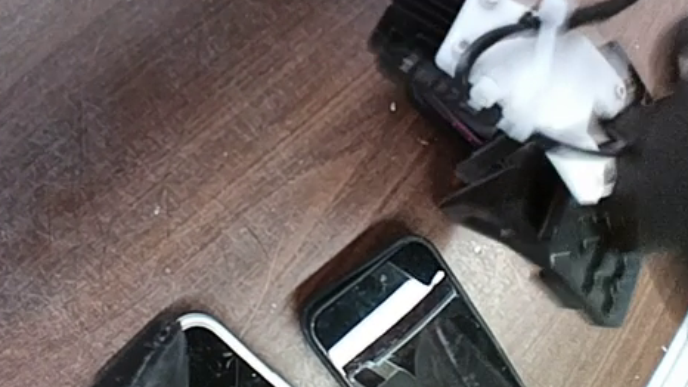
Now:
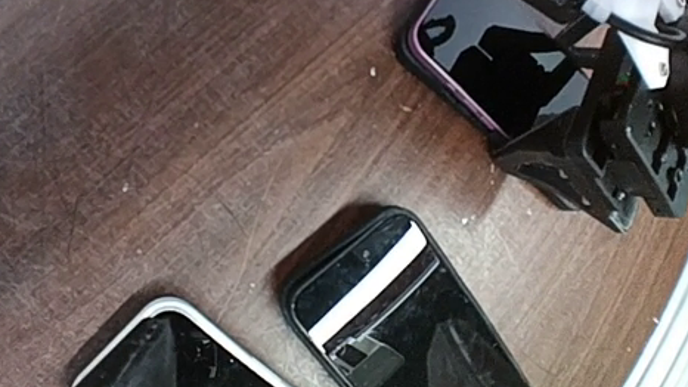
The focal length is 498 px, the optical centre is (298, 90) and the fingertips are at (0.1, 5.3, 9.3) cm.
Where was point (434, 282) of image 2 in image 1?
[448, 309]
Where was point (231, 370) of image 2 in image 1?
[253, 384]
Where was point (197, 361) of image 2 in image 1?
[220, 375]
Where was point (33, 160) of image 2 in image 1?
[70, 181]
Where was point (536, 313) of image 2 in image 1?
[545, 340]
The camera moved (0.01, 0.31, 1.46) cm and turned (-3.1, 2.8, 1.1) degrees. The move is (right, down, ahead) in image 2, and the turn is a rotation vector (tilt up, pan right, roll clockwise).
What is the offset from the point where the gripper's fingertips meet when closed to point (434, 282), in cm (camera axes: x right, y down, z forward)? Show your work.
Match in image 1: (448, 309)
Lens distortion: too large to triangulate
Depth ≈ 21.4 cm
Right of the camera ≈ 6.4 cm
Down from the camera ≈ 9.0 cm
From the fingertips = (right, down, depth) - fingertips = (6.4, 9.0, 21.4) - (0.1, 5.3, 9.3) = (6.3, 3.7, 12.1) cm
Would the fingertips close on that exact spot? no
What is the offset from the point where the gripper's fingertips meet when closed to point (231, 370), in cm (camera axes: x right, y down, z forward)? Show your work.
Match in image 1: (253, 384)
Lens distortion: too large to triangulate
Depth ≈ 18.8 cm
Right of the camera ≈ -2.9 cm
Down from the camera ≈ 11.9 cm
From the fingertips = (right, down, depth) - fingertips = (-2.9, 11.9, 18.8) - (0.1, 5.3, 9.3) = (-3.0, 6.6, 9.5) cm
Would the fingertips close on that exact spot? no
